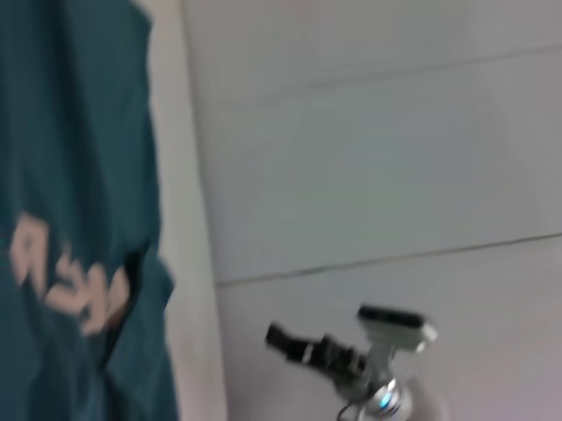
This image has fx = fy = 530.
Is the point at x=339, y=111 further back in the scene than the point at x=24, y=180?
=> yes
Is the point at x=445, y=32 further back in the scene than the point at x=292, y=310?
=> yes
Using depth, how far is the point at x=470, y=112 from the point at x=445, y=32?
=> 188 millimeters
how far between the point at x=245, y=90 and the point at x=292, y=310
=> Roughly 464 millimeters.
What's the distance between the point at x=339, y=111 and the point at x=363, y=21?
=> 217 millimeters or so.
Along the viewing direction, how far away is the point at x=363, y=21?
=> The depth is 1138 millimeters.
How far away does the point at x=245, y=90 sit from the point where this was shot?
=> About 1112 millimeters from the camera.
